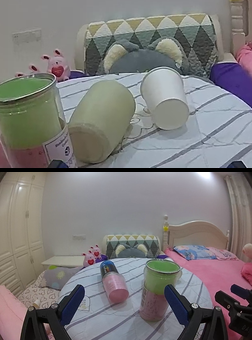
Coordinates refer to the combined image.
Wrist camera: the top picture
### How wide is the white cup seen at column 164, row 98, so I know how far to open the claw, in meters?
0.059

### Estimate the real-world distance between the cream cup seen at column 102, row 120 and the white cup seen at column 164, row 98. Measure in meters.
0.091

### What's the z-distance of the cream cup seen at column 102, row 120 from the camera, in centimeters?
29.2

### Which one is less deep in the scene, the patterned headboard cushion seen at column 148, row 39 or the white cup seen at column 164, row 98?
white cup

